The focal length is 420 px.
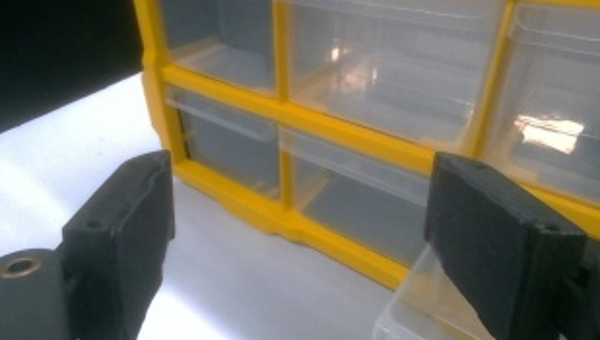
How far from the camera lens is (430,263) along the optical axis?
213mm

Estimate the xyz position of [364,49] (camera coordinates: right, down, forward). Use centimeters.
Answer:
(3.5, -6.6, 23.2)

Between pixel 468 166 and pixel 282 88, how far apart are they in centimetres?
18.8

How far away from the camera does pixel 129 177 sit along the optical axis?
83 mm

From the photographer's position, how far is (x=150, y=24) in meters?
0.312

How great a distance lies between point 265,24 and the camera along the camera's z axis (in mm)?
259

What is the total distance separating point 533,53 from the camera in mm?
183

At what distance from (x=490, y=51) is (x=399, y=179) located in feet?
0.273

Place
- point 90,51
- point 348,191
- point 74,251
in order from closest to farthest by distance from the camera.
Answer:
1. point 74,251
2. point 348,191
3. point 90,51

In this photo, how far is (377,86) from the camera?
0.238 m

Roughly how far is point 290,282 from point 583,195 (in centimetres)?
18.8

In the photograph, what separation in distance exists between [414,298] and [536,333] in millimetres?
129

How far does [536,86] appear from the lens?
0.189 meters

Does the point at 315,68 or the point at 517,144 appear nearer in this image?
the point at 517,144

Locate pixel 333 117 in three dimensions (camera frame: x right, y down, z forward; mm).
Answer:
(20, -33, 263)

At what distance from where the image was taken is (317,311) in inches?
11.52

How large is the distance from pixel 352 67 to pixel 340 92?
0.060 feet

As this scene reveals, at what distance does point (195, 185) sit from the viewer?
1.246 feet

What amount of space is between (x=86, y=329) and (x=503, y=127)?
19.5 centimetres

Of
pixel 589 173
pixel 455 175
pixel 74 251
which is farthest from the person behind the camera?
pixel 589 173

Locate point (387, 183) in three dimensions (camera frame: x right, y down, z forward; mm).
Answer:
(49, 7, 247)

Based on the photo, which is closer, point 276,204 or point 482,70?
point 482,70

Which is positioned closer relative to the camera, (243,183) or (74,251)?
(74,251)
